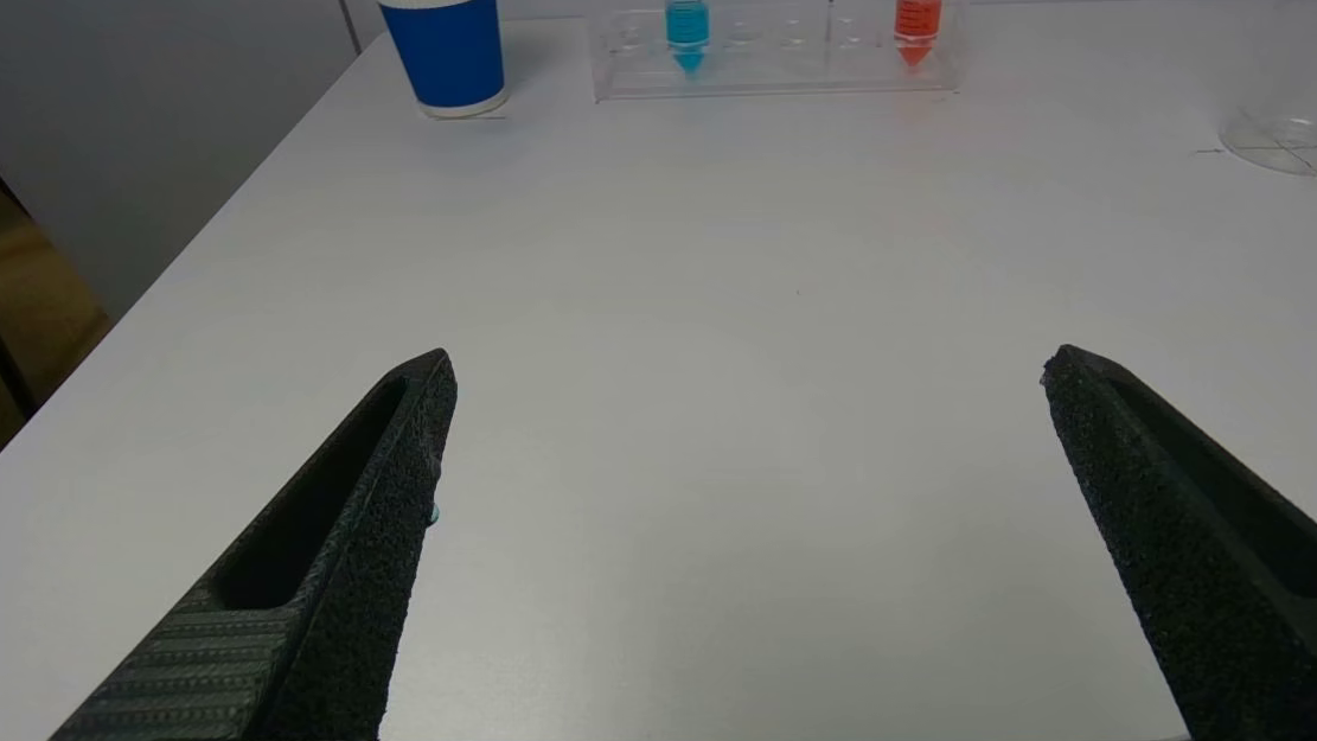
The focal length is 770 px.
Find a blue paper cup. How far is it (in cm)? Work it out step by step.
Location: (459, 80)
Edge pixels: (398, 46), (499, 37)
Size in the image = sqrt((499 - 398)^2 + (46 - 37)^2) = 101 px
True size: about 6.2 cm
Distance = focal length * true size / size in the image = 770 * 6.2 / 101 = 47.3 cm
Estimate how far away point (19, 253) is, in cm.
180.3
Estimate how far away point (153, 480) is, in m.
0.283
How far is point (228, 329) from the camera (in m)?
0.347
